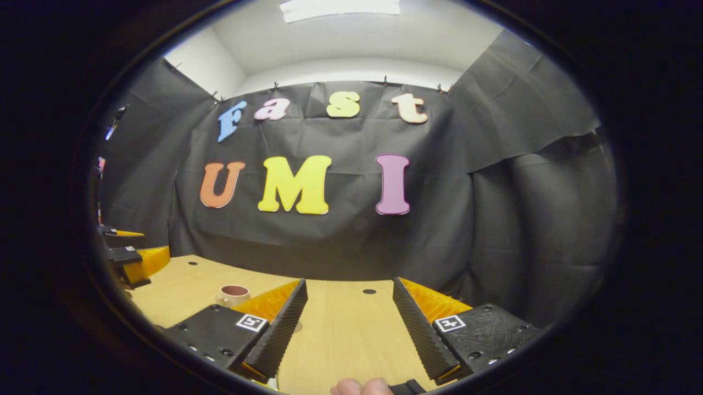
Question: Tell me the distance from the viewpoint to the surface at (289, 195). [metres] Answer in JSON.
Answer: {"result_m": 0.747}

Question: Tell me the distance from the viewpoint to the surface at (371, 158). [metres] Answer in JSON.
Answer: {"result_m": 0.777}

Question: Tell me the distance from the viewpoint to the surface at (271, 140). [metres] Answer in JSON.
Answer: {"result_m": 0.832}

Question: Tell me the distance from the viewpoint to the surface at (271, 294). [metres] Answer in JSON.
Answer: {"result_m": 0.106}

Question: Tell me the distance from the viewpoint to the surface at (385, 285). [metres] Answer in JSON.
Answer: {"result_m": 0.628}

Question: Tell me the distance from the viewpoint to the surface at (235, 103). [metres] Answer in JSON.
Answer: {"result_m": 0.955}

